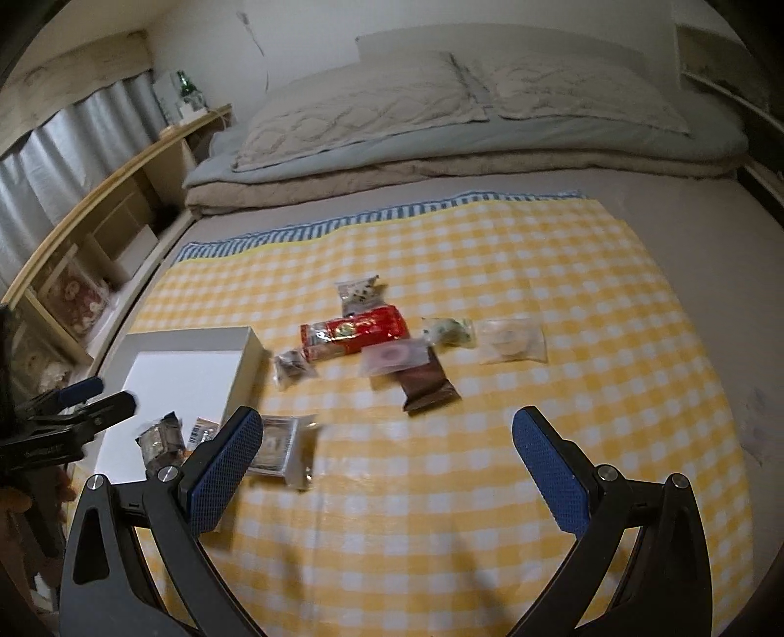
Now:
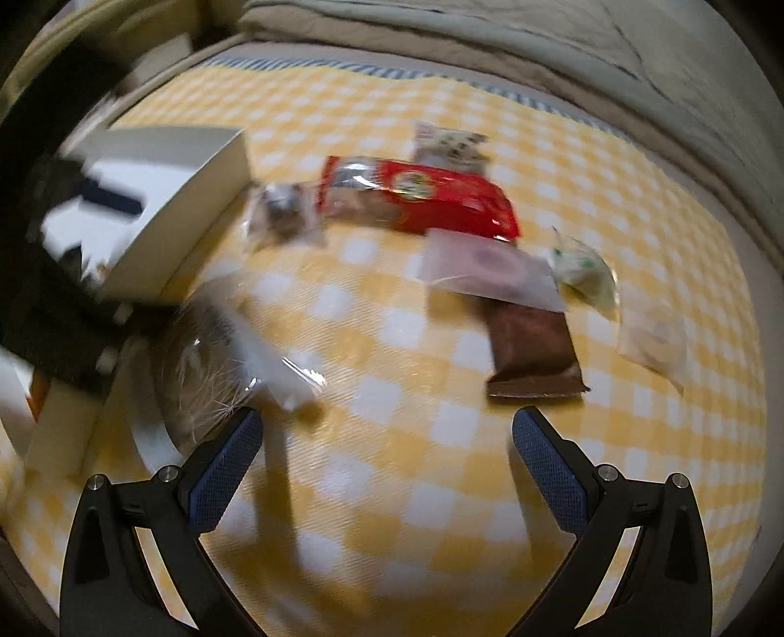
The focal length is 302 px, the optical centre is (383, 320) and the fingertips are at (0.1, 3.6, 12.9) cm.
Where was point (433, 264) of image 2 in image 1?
[365, 368]
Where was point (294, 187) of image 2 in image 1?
[292, 353]
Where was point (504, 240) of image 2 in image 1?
[397, 338]
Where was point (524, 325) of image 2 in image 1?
[413, 376]
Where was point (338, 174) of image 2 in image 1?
[309, 338]
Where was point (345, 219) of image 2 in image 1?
[321, 358]
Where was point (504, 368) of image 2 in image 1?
[409, 398]
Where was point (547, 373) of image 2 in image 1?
[431, 392]
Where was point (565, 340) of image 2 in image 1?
[439, 373]
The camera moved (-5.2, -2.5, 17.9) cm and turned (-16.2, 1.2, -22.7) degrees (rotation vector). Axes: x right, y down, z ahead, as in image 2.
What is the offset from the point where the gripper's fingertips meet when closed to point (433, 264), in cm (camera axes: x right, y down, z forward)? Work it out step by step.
In image 1: (365, 368)
Lens distortion: small
With the camera's turn undone = (365, 368) rotated by (16.2, -1.2, 22.7) degrees = (358, 272)
Parallax in x = 358 - 433 = -75 px
Pixels from centre = 358 - 383 = -25 px
Depth = (focal length * move right - pixels from centre * move ahead) / parallax = (302 * (-5.2) - (-25) * 17.9) / (-75) = (-1570.4 - (-447.5)) / (-75) = -1122.9 / (-75) = 15.0 cm
Right of the camera = (x - centre x) * depth / focal length = (433 - 383) * 15.0 / 302 = 2.5 cm
Down from the camera = (y - centre y) * depth / focal length = (264 - 320) * 15.0 / 302 = -2.8 cm
Offset = (right, down, depth) - fingertips = (2.5, -2.8, 15.0) - (0.1, 3.6, 12.9) = (2.4, -6.4, 2.1) cm
Would the fingertips close on that exact spot? no
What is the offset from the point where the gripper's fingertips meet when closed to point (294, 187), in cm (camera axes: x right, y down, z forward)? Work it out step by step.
In image 1: (292, 353)
Lens distortion: too large to triangulate
Estimated depth ~ 17.1 cm
Right of the camera ~ -5.6 cm
Down from the camera ~ -8.4 cm
Offset = (right, down, depth) - fingertips = (-5.6, -8.4, 17.1) - (0.1, 3.6, 12.9) = (-5.7, -12.0, 4.2) cm
Would the fingertips close on that exact spot? no
